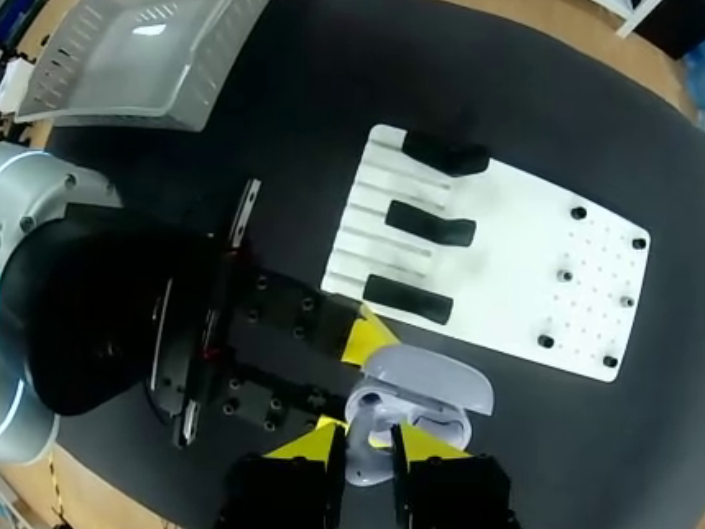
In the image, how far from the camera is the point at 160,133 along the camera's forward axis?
31.7 cm

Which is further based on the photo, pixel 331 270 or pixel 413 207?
pixel 331 270

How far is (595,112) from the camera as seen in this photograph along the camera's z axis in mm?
274

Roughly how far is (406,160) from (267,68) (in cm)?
17.8

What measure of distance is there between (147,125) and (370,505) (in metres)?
0.457

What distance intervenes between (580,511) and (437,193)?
1.263 feet

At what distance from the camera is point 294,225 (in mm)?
297

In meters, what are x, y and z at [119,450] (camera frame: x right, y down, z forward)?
(-0.291, 0.213, 0.305)

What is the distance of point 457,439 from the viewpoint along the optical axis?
11.6 cm

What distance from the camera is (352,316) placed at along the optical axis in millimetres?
127

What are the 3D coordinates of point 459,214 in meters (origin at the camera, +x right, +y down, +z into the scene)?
(0.088, -0.043, 0.278)

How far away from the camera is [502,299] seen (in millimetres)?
271

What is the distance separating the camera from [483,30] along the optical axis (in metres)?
0.291

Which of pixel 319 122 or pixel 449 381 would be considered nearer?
pixel 449 381

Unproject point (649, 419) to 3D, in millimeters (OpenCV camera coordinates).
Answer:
(330, 165, 251)

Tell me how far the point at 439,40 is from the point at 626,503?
0.578m

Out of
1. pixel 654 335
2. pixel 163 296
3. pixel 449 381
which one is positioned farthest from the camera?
pixel 654 335

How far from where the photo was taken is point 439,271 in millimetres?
278

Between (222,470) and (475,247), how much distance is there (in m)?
0.327

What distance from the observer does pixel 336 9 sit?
307 millimetres

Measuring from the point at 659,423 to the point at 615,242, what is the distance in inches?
8.91

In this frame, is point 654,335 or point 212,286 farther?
point 654,335

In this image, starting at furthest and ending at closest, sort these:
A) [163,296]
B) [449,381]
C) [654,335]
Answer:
[654,335], [163,296], [449,381]
